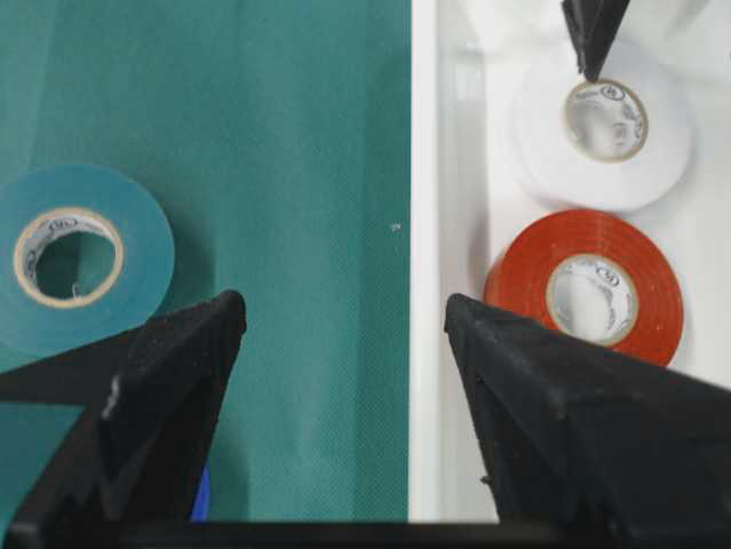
Looking through the camera, the surface at (122, 215) is about 27 centimeters away.
The distance from the camera to the surface at (659, 367) is 10 centimeters.
In this photo, of the surface at (54, 145) and the surface at (175, 399), the more distant one is the surface at (54, 145).
The surface at (56, 195) sits 27 centimeters from the camera.
The photo places the surface at (349, 312) at a depth of 29 centimeters.
